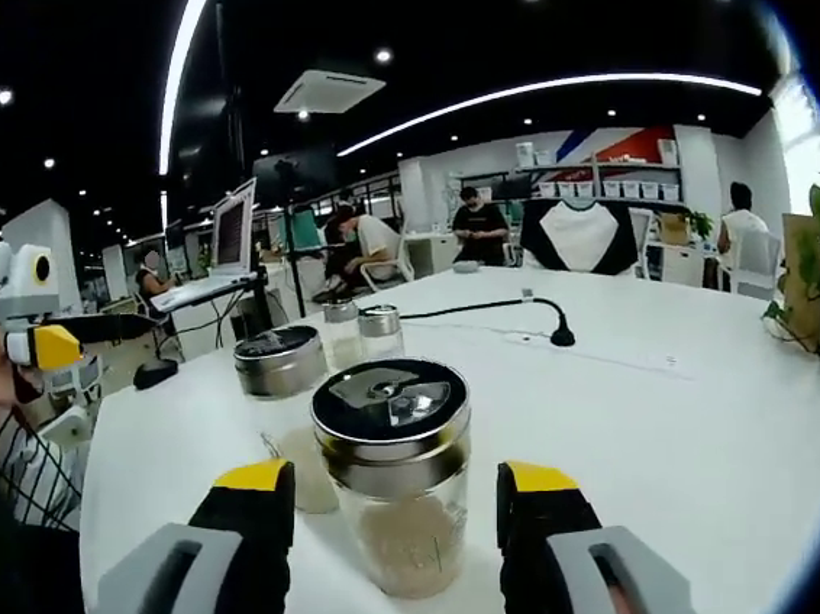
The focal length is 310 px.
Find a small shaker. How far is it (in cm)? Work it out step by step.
Position in the image: (380, 325)
Opposite edges: (361, 335), (400, 329)
Span in pixels = sqrt((400 - 361)^2 + (335 - 329)^2) = 39 px
Real span ≈ 4.1 cm
Depth = focal length * real span / span in pixels = 310 * 4.1 / 39 = 32.6 cm
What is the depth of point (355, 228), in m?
2.26
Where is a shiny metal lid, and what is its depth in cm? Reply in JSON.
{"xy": [280, 361], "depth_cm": 14.7}
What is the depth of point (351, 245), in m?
2.30
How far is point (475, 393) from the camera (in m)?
0.31
